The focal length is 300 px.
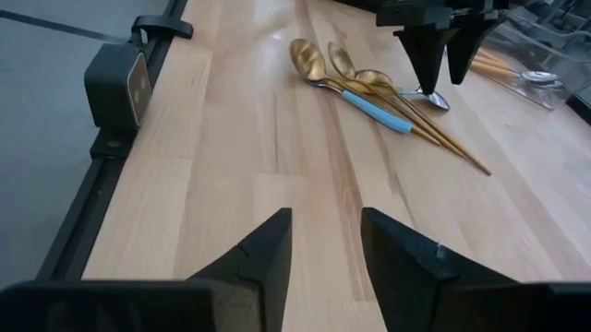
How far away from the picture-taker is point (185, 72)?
0.295m

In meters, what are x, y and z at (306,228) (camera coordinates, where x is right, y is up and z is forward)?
(0.005, -0.044, 0.217)

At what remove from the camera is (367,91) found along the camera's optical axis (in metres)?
0.368

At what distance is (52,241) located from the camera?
16.3 cm

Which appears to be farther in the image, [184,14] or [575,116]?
[575,116]

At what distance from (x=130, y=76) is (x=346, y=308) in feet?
0.670

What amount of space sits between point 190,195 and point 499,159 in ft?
1.189

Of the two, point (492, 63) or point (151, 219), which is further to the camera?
point (492, 63)

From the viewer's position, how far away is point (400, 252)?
0.240 feet

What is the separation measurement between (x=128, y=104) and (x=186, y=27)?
18.0cm

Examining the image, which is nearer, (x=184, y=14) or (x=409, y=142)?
(x=409, y=142)

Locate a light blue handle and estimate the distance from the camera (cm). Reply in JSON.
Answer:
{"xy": [375, 104], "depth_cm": 34.9}

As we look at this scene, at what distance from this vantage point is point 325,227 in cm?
22.2

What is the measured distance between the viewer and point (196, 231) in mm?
191

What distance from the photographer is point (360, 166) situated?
0.280 meters

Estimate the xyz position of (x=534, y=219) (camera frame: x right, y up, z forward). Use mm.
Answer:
(244, -54, 306)

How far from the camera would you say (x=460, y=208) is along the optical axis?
0.282m

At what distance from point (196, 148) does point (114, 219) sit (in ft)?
0.258
